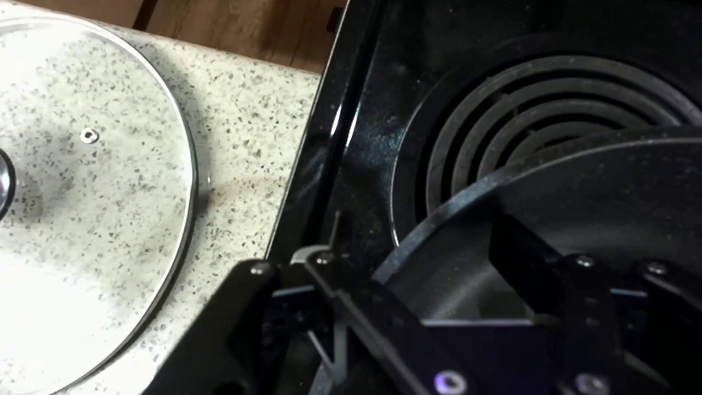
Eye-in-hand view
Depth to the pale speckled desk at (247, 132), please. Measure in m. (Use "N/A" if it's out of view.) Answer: 0.273
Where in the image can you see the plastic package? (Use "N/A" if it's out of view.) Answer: N/A
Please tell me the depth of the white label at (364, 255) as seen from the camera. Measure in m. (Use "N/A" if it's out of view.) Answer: N/A
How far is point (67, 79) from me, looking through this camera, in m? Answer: 0.288
